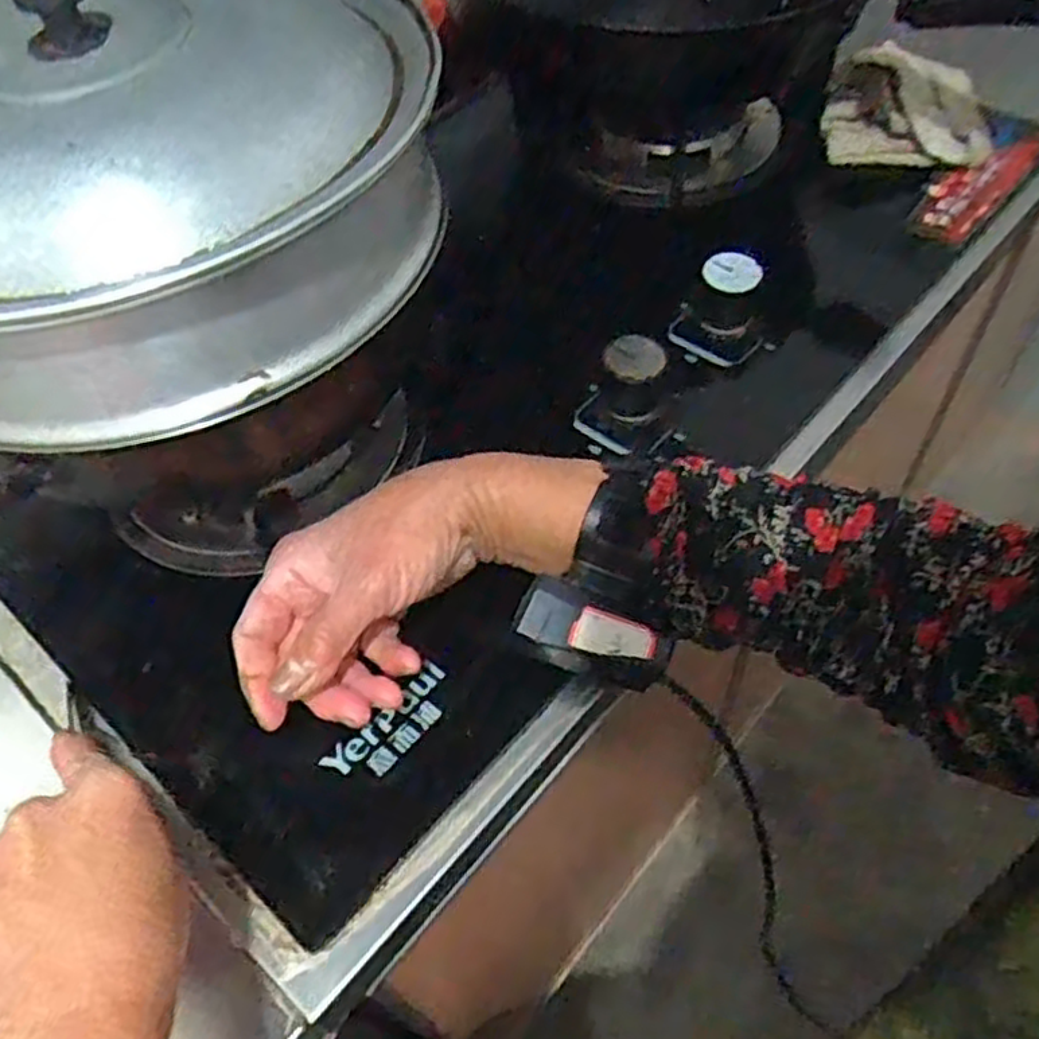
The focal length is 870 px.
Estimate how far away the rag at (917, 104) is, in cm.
62.7
